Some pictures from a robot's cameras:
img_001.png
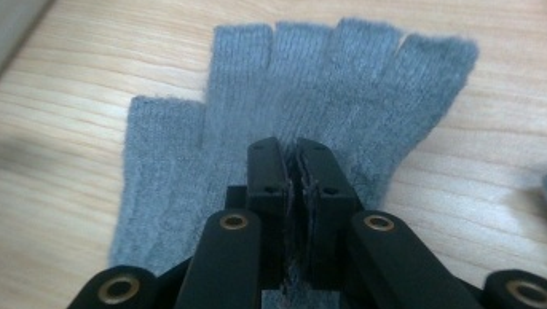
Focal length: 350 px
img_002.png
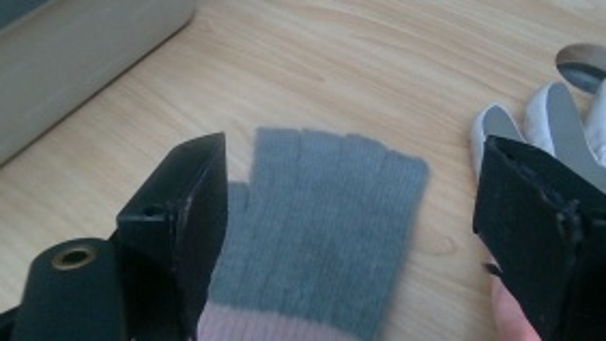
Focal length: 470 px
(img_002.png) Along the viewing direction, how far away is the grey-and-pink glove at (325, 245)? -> about 22.1 centimetres
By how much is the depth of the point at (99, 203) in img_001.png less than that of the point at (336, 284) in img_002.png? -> 7.3 centimetres
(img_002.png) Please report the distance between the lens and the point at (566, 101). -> about 24.6 centimetres
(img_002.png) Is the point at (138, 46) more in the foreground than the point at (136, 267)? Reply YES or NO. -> NO
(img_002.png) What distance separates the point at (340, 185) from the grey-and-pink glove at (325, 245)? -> about 3.8 centimetres
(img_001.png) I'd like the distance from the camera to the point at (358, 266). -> about 6.5 centimetres
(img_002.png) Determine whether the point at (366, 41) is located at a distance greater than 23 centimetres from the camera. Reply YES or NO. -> YES
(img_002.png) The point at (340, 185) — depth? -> about 24.5 centimetres
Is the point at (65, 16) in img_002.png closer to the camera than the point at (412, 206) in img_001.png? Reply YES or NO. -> NO
